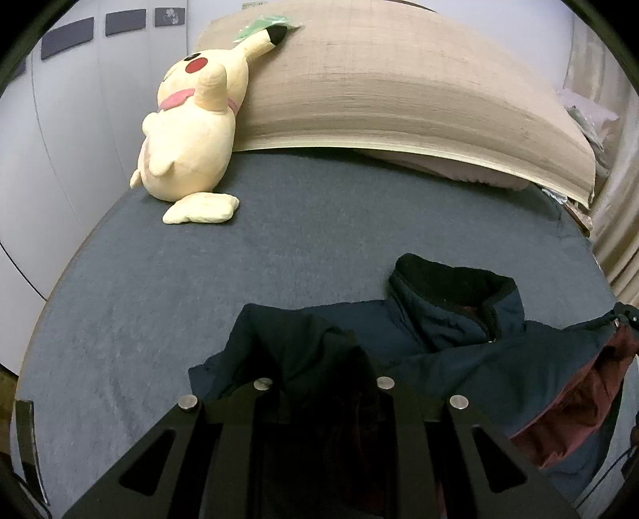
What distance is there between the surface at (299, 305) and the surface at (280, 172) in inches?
About 11.0 in.
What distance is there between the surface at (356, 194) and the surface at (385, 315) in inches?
About 9.4 in.
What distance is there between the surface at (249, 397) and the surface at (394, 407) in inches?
About 1.9 in.
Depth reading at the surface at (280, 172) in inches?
16.5 in.
